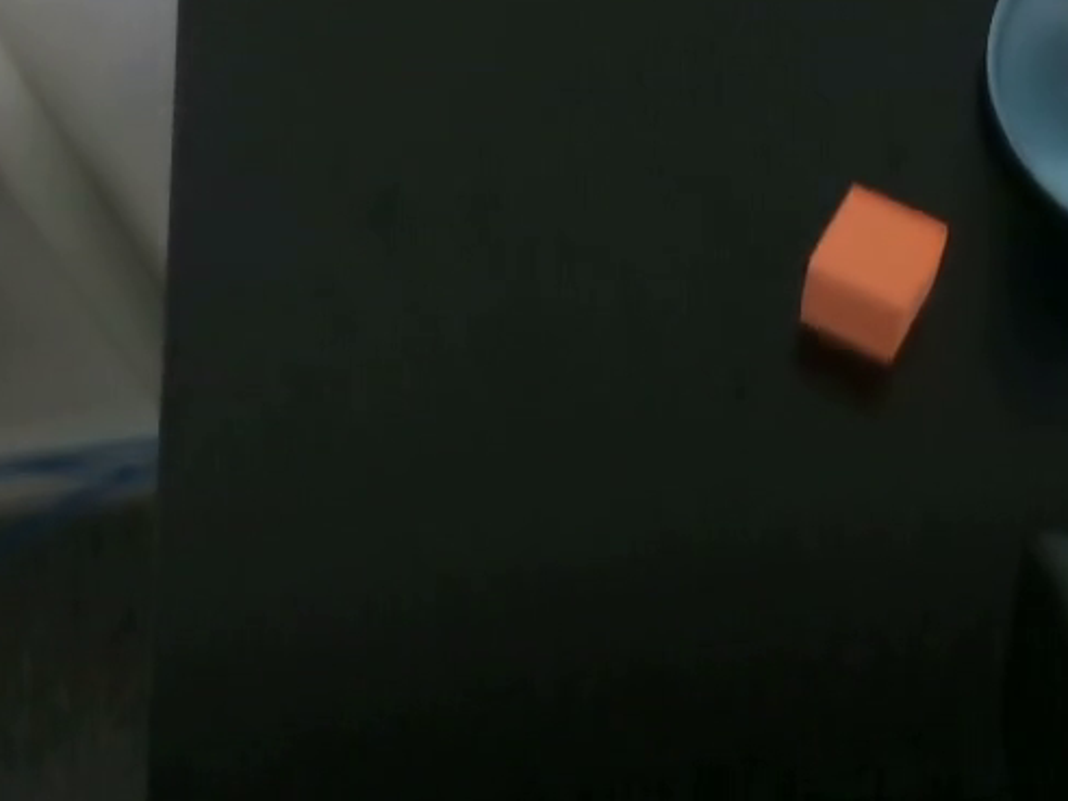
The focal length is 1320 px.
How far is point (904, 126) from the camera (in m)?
0.49
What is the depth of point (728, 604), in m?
0.40
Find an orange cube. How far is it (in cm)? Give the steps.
Position in the image: (873, 268)
Opposite edges: (836, 342), (904, 206)
Size in pixels = sqrt((904 - 836)^2 + (342 - 206)^2) = 152 px
Physical size ≈ 5.0 cm
Distance from the camera = focal length * physical size / size in pixels = 1320 * 5.0 / 152 = 43.4 cm
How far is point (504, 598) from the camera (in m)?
0.40
